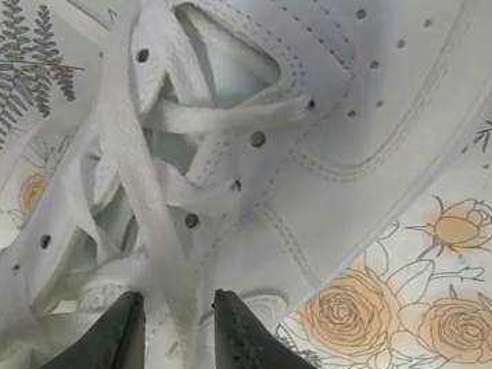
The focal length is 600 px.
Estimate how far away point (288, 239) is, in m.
0.160
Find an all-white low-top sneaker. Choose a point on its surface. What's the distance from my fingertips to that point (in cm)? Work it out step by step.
Where the fingertips would meet: pixel (178, 302), depth ≈ 14.9 cm
All-white low-top sneaker: pixel (312, 54), depth ≈ 13.1 cm
Forward = object depth − fingertip depth = 13.1 − 14.9 = -1.8 cm
Right of the fingertips ≈ 2.9 cm
Down from the fingertips ≈ -5.6 cm
Distance = √(forward² + right² + down²) = √((-1.8)² + 2.9² + (-5.6)²) = 6.6 cm
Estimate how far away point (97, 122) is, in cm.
15.0
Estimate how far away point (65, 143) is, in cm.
27.0
